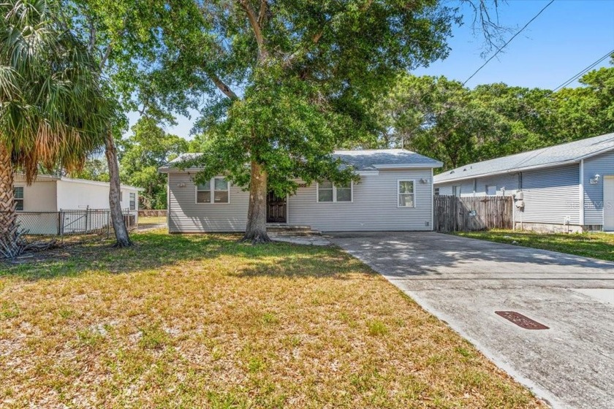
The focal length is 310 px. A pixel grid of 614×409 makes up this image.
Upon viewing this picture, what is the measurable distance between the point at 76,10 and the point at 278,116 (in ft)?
21.7

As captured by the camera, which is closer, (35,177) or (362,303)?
(362,303)

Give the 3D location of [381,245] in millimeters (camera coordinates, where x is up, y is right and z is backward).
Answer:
(-1287, 2377, -9953)

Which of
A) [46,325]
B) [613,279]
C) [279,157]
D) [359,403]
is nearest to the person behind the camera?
[359,403]

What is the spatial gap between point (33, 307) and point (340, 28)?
27.7ft

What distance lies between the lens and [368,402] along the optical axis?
2.21 metres

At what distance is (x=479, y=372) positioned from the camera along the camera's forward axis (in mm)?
2572

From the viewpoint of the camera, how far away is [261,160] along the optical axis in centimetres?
859

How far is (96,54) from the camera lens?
379 inches

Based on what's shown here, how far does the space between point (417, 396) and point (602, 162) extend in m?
15.5

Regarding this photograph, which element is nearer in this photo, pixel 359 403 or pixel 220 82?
pixel 359 403

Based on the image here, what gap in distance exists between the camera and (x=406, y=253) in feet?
27.6

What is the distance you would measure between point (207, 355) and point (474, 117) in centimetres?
2713

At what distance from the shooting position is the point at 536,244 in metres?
9.95

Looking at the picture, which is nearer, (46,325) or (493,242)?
(46,325)

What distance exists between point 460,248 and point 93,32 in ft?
40.0

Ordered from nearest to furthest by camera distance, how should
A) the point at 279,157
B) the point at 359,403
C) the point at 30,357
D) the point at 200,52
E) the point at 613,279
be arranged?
the point at 359,403 < the point at 30,357 < the point at 613,279 < the point at 279,157 < the point at 200,52

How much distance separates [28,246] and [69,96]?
435 cm

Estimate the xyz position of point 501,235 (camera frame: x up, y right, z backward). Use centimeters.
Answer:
(-126, 788, -1274)

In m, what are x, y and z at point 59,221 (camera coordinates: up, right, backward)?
(-0.62, -8.90, -11.28)

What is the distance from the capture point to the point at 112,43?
8602mm

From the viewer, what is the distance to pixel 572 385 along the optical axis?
2.40 m

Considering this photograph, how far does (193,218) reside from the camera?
45.5 feet
